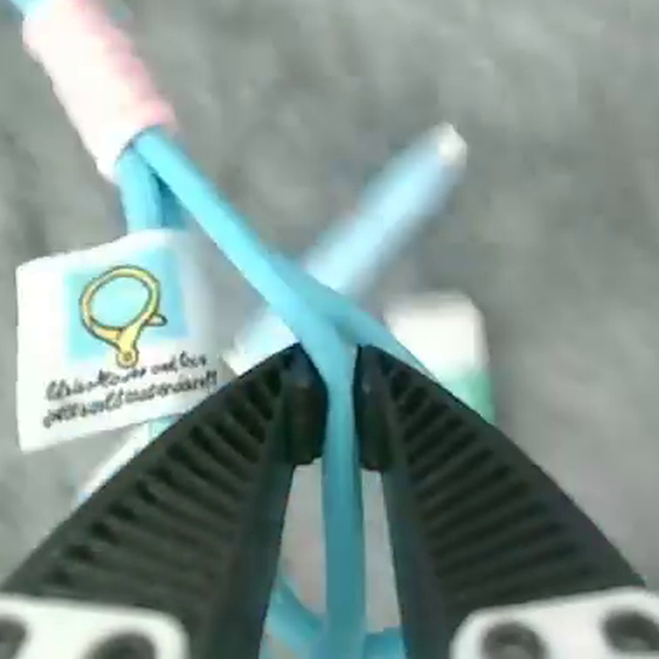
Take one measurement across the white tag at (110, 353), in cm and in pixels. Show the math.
Actual size ≈ 3.2 cm
Opposite edges: (85, 251), (128, 424)
Size in pixels = sqrt((128 - 85)^2 + (424 - 251)^2) = 178 px
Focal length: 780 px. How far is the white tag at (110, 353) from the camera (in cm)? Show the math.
Distance from the camera = focal length * actual size / size in pixels = 780 * 3.2 / 178 = 14.0 cm
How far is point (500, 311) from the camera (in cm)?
18.7
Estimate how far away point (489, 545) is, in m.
0.090
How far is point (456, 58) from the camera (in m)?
0.178
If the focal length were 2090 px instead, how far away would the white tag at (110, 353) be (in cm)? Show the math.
Distance from the camera = focal length * actual size / size in pixels = 2090 * 3.2 / 178 = 37.6 cm
